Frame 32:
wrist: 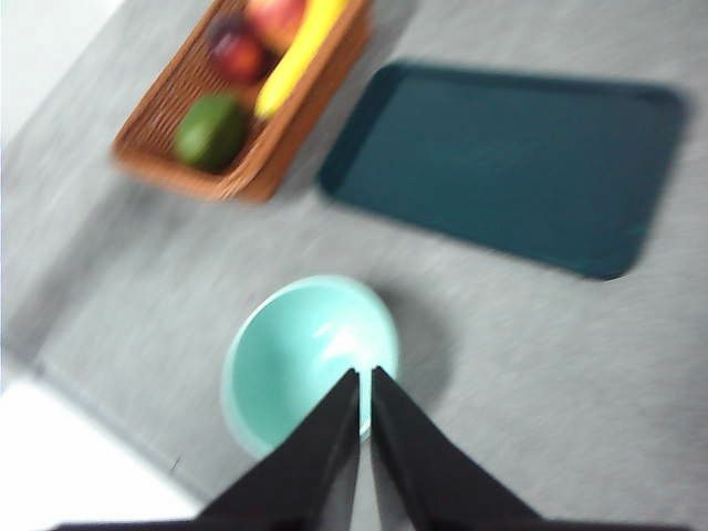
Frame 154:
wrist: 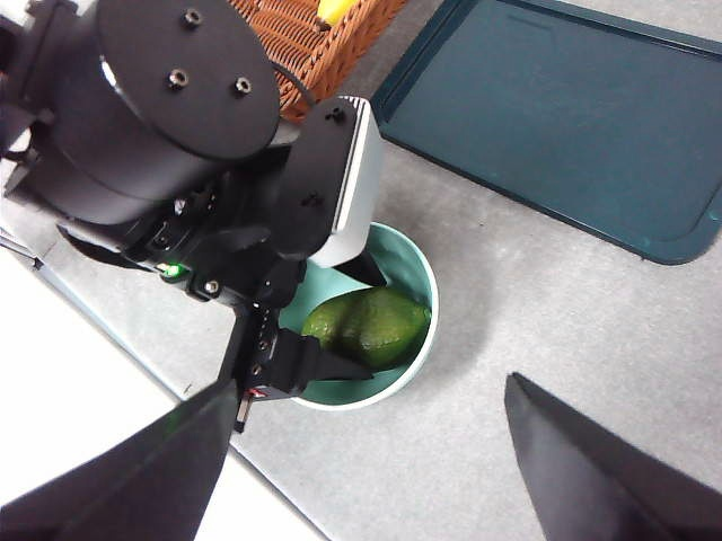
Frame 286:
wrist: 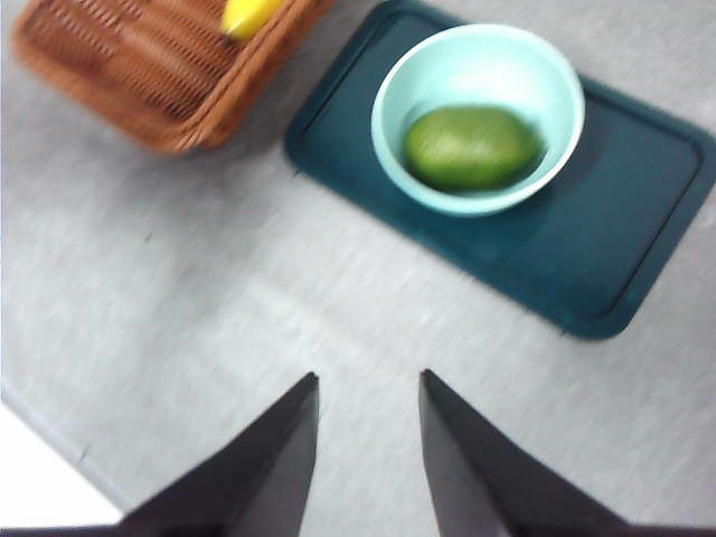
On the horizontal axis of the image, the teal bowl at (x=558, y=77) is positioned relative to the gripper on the right.
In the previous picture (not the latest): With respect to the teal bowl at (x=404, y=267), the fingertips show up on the left side of the frame.
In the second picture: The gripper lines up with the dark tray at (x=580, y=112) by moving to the right.
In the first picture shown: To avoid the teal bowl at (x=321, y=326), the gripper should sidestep right.
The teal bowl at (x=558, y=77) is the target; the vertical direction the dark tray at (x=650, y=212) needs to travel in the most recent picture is up.
